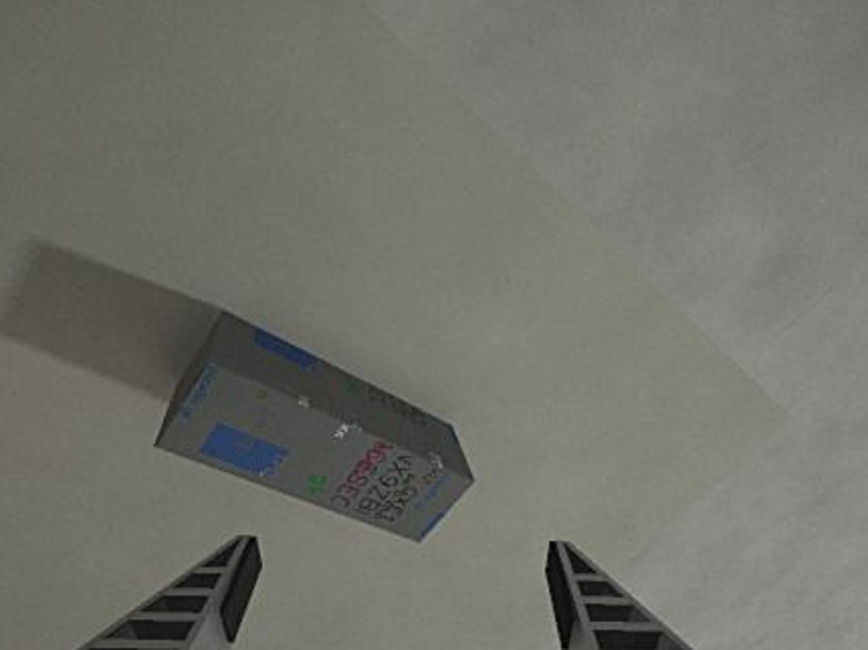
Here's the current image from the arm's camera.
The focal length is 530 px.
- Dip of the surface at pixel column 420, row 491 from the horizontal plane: 0 degrees
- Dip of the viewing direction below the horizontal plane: 61 degrees
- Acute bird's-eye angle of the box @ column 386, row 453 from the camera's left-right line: 37 degrees
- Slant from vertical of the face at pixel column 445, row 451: 0 degrees
